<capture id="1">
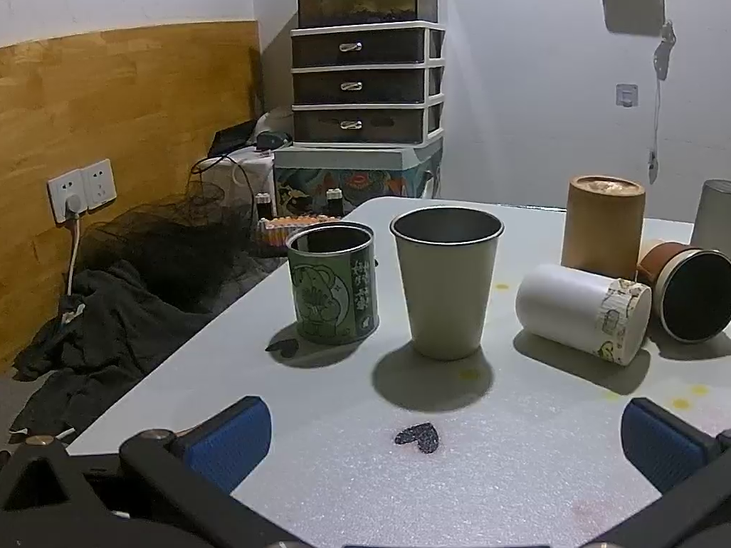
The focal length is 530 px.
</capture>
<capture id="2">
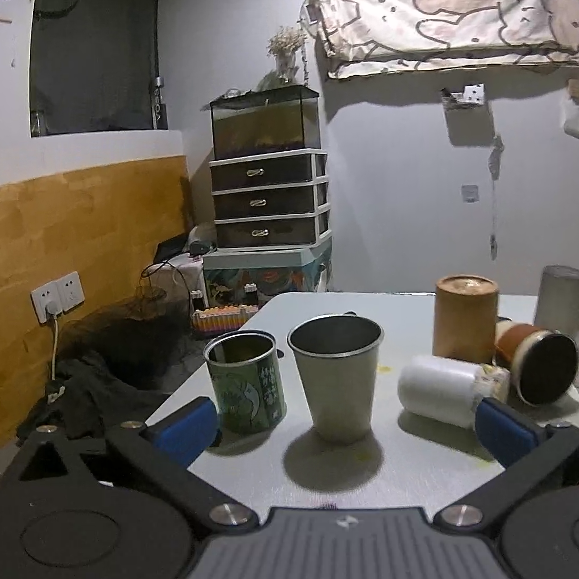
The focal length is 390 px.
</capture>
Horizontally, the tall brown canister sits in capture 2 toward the right.
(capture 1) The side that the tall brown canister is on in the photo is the right.
